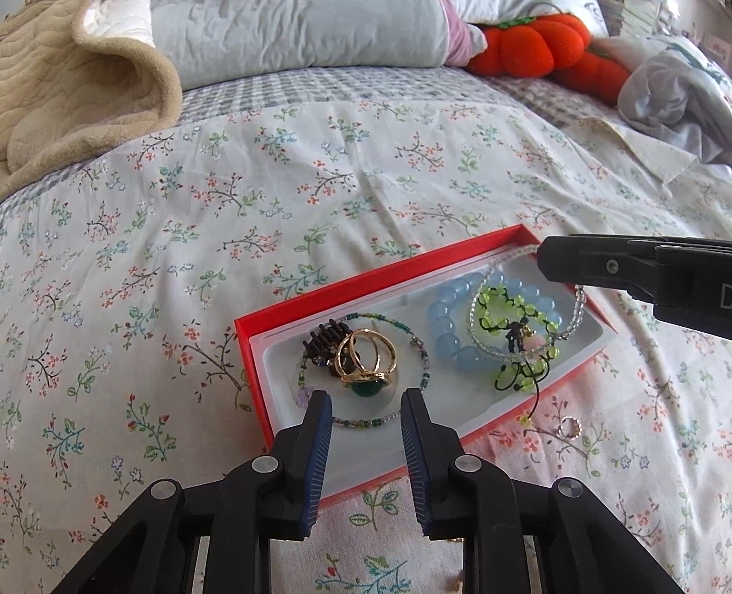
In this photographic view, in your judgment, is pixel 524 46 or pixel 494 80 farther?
pixel 494 80

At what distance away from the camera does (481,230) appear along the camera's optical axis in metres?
0.268

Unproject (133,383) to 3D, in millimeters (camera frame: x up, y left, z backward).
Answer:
(-51, 157, -182)

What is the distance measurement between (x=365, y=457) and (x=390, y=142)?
33.1 cm

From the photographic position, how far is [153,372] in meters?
0.188

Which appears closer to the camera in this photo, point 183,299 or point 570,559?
point 570,559

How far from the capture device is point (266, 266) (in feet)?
0.823

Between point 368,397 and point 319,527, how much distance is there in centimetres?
7.7

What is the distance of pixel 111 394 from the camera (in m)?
0.176

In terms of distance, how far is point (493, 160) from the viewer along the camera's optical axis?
1.168ft

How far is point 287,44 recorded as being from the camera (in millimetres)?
458

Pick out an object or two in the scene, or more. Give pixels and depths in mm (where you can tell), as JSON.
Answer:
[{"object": "small ring", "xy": [570, 427]}, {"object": "red box", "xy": [320, 292], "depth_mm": 164}, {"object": "blue bead bracelet", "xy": [441, 320]}, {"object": "thin beaded necklace", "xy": [422, 357]}, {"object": "green stone", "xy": [366, 363], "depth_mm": 151}, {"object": "green bead bracelet", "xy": [512, 315]}]

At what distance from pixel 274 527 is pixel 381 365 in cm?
9.5

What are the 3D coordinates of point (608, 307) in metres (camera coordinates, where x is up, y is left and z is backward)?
(0.000, -0.199, -0.226)

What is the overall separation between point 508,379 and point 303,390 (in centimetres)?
9.3

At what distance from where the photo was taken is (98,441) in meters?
0.155

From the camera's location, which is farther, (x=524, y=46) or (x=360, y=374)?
(x=524, y=46)

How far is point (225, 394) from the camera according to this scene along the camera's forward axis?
18.6 cm
